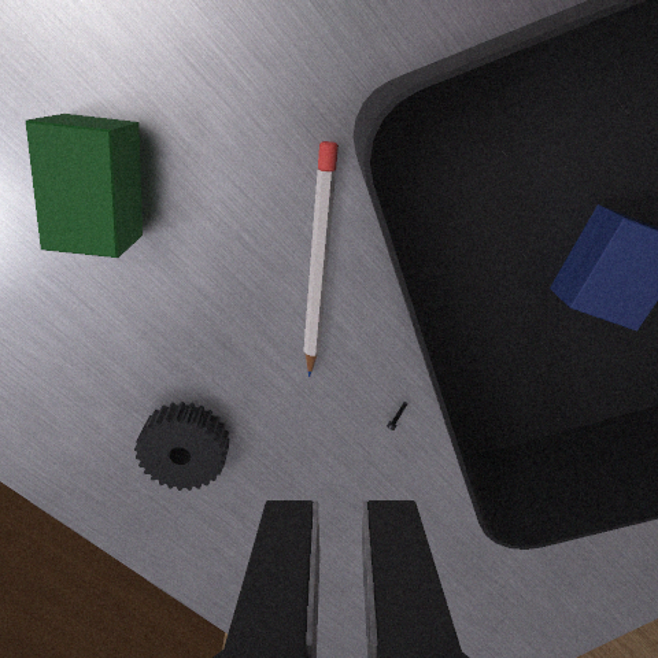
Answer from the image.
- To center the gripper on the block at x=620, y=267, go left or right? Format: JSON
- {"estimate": "right"}
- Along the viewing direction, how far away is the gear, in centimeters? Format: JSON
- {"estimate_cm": 31.9}
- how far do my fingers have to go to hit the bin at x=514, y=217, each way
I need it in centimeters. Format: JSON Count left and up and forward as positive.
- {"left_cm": -9.1, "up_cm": 0.3, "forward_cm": 21.3}
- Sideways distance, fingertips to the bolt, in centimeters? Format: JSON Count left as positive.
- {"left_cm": -3.7}
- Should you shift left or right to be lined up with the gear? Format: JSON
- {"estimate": "left"}
